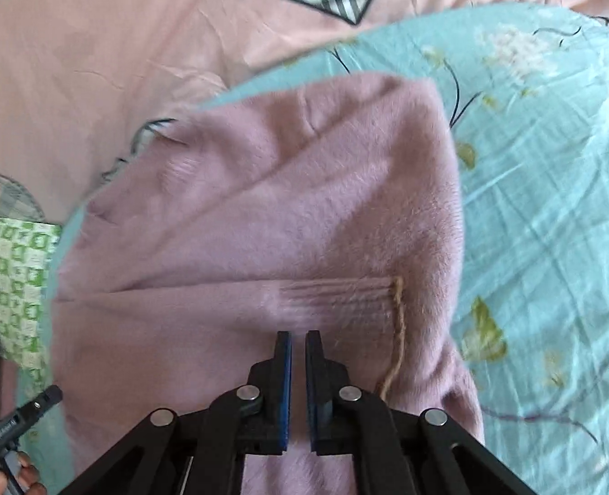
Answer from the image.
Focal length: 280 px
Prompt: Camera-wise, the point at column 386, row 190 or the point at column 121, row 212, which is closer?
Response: the point at column 386, row 190

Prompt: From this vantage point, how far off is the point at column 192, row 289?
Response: 165 mm

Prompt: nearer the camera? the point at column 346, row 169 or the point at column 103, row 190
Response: the point at column 346, row 169

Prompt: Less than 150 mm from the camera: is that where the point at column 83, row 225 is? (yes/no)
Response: no

